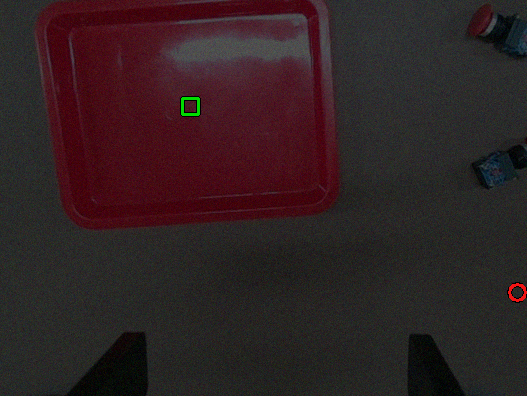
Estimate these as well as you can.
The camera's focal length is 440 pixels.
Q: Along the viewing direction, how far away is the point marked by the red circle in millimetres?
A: ~561 mm
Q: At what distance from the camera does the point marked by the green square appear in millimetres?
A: ~543 mm
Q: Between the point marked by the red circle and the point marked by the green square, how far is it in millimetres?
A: ~485 mm
